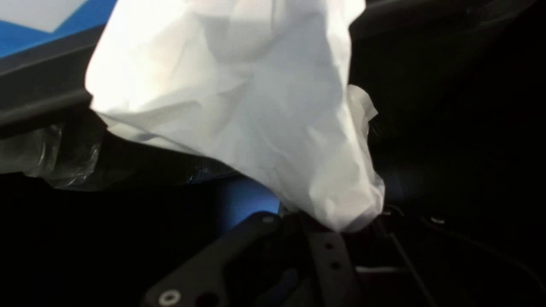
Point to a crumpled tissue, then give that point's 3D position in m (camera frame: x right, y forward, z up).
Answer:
[239, 85], at (-0.013, 0.112, 0.025)

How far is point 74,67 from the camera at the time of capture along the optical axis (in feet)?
0.391

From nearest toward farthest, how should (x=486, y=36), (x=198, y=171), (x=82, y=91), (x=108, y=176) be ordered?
(x=82, y=91), (x=486, y=36), (x=108, y=176), (x=198, y=171)

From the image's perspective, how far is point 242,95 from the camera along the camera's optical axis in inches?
4.49

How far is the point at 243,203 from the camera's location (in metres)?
0.640

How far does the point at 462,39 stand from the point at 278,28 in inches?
5.68

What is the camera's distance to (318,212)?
120mm

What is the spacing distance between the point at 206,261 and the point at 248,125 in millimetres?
52

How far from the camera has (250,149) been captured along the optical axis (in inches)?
4.95

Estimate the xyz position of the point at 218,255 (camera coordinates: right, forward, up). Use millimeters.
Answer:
(-18, 99, -32)

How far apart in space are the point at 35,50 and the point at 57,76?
1.5 centimetres

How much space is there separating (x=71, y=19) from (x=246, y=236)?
0.351 ft

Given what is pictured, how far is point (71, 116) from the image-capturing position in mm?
133

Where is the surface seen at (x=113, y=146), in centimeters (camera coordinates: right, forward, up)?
(-17.7, 34.4, 1.0)

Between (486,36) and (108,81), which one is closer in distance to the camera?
(108,81)

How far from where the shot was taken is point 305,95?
0.351 feet

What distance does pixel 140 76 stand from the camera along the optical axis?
110 mm

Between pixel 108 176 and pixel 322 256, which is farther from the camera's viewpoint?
pixel 108 176
